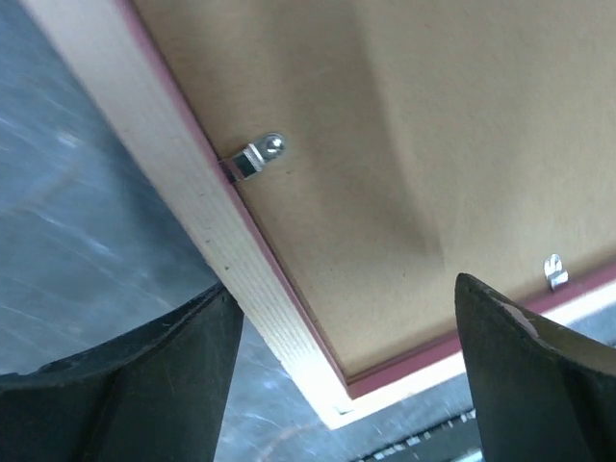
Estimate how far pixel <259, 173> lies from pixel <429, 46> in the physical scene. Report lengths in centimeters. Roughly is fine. It comes to 6 cm.
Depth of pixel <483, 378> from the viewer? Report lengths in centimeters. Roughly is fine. 11 cm.
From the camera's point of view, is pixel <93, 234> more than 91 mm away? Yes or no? Yes.
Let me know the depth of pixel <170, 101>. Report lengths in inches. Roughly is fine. It's about 4 in away.
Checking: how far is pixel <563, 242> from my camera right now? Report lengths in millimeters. 173 mm from the camera.
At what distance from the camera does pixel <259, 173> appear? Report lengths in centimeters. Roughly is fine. 13 cm, roughly.
